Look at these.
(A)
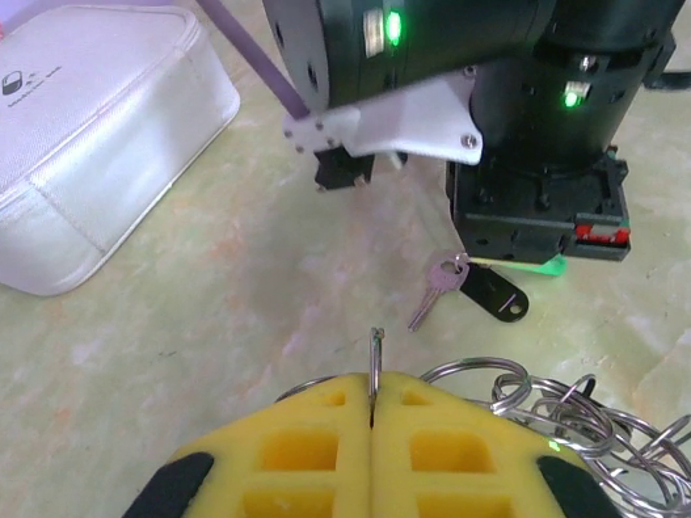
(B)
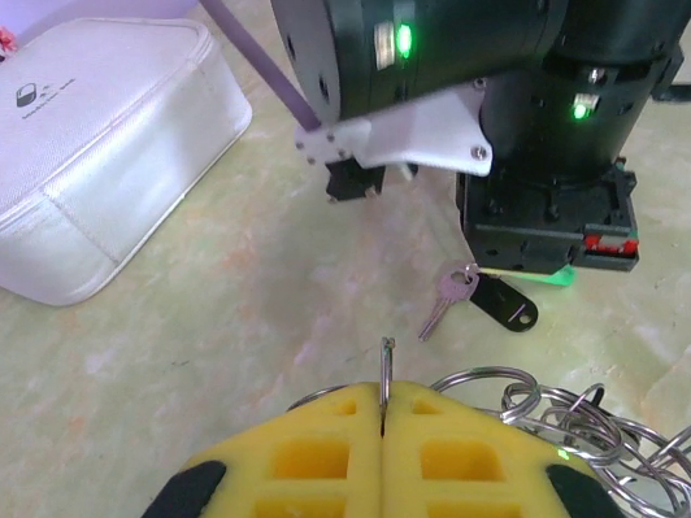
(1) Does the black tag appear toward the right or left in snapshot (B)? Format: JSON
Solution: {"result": "right"}
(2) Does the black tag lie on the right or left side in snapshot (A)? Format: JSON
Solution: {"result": "right"}
